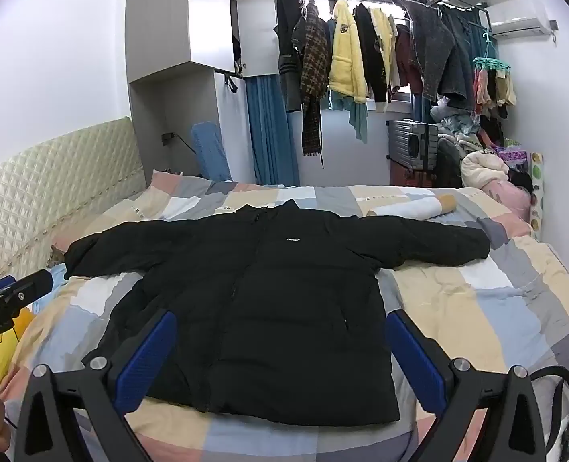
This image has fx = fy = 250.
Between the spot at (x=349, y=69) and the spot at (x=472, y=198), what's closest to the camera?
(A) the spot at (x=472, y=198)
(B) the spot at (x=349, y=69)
(A)

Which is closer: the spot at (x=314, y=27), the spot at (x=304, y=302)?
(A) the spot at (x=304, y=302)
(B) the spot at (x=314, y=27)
(A)

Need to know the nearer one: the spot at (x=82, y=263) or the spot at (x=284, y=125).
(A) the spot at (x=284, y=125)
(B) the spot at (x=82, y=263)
(B)

